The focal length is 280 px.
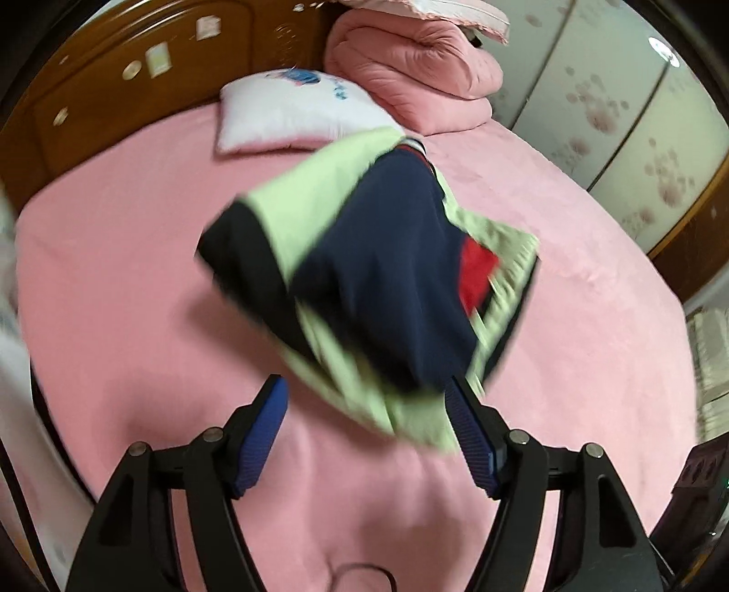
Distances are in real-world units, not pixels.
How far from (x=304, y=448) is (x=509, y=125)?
7.111ft

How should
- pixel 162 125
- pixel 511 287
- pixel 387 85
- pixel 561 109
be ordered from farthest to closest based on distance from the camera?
1. pixel 561 109
2. pixel 387 85
3. pixel 162 125
4. pixel 511 287

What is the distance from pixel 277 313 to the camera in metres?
0.185

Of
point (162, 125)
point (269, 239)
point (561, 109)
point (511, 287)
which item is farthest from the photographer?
point (561, 109)

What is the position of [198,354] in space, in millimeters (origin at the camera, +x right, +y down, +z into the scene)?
(-185, 55, 264)

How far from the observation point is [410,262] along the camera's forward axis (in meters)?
0.190

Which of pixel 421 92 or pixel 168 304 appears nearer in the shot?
pixel 168 304

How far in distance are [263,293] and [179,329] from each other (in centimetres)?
17.7

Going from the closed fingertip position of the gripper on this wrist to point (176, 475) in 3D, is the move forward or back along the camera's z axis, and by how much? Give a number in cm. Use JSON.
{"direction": "back", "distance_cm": 7.4}

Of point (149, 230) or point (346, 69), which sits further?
point (346, 69)

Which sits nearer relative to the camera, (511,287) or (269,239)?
(269,239)

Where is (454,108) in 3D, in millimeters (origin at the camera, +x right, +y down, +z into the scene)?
(285, -640, 713)

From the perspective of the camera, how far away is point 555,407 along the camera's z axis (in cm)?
33.7

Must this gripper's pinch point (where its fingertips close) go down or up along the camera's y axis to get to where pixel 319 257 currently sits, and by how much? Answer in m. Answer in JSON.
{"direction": "up", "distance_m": 0.064}

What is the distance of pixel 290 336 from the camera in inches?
7.63

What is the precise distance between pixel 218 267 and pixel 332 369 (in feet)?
0.358

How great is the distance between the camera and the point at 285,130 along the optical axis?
42.3 centimetres

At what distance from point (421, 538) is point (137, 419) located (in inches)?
13.12

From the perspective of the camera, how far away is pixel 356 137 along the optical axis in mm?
260

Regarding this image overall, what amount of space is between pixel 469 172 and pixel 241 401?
717 millimetres

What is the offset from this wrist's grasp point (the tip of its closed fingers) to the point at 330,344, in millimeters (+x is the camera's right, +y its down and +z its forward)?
(-25, -7, 60)

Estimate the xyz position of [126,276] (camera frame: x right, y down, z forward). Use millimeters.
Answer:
(-329, -39, 277)

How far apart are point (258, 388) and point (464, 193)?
570 mm

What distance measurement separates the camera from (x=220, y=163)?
414 mm

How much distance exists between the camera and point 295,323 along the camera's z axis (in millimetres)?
188

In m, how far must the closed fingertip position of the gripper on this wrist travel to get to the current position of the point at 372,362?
0.066

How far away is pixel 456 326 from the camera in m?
0.197
